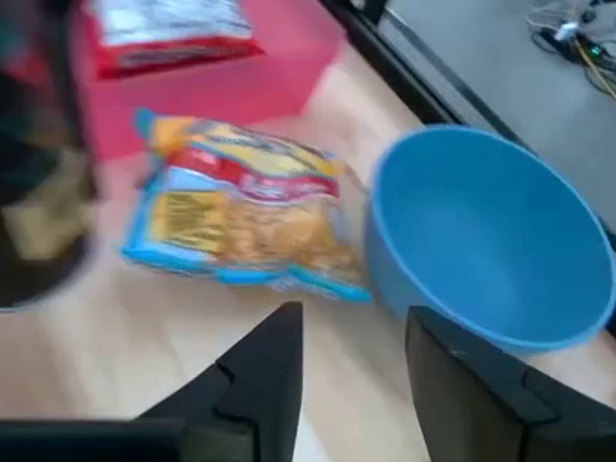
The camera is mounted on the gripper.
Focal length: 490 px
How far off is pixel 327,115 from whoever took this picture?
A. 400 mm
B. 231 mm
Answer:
A
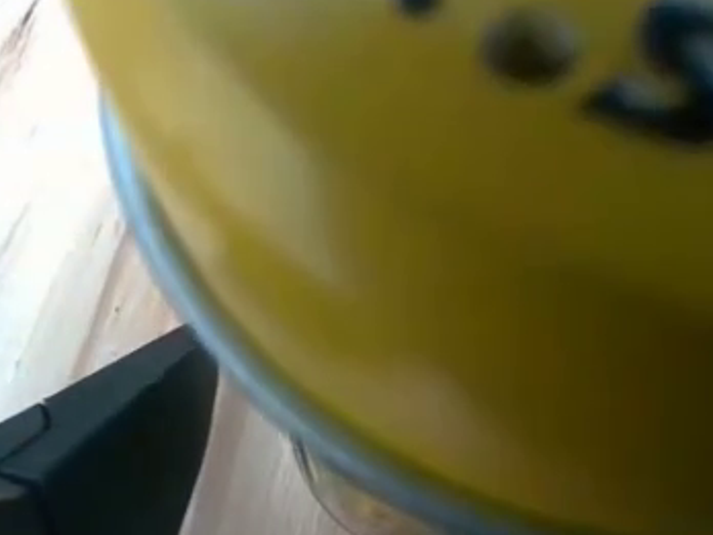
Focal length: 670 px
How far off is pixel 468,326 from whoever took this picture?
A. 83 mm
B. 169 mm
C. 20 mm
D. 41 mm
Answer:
D
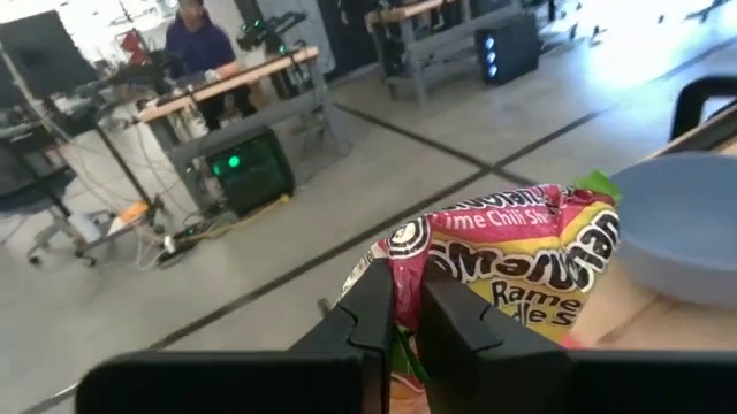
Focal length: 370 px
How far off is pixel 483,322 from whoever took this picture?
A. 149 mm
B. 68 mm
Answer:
B
